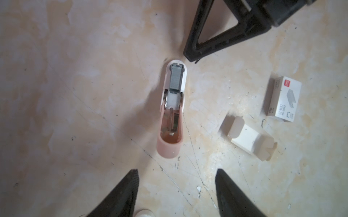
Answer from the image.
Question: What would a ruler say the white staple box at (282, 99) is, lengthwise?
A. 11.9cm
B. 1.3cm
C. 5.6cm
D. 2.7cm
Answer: C

